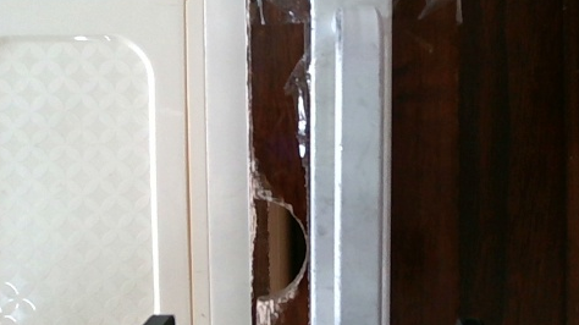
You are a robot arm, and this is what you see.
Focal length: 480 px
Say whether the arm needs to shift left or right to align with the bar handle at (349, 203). right
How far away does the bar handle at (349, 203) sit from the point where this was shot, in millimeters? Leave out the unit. 147
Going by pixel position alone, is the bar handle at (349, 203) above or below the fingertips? above
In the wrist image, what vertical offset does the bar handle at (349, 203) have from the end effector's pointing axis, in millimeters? 38 up
